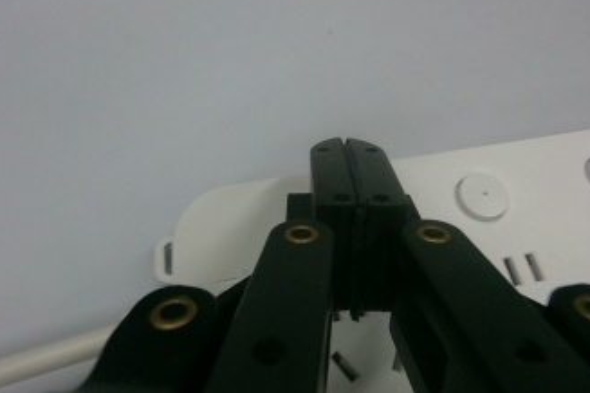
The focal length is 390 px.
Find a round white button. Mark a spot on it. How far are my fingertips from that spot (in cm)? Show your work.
Where the fingertips would meet: pixel (350, 200), depth: about 11.2 cm
Round white button: pixel (482, 190), depth: about 11.7 cm
Forward = object depth - fingertip depth = 11.7 - 11.2 = 0.5 cm
Right of the fingertips: about 4.0 cm
Down from the fingertips: about -0.3 cm
Distance = sqrt(forward^2 + right^2 + down^2) = sqrt(0.5^2 + 4.0^2 + (-0.3)^2) = 4.0 cm
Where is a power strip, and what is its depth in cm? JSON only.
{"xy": [572, 206], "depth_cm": 11.6}
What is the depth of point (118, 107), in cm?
16.8
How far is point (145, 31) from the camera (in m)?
0.189
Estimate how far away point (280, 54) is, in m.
0.182
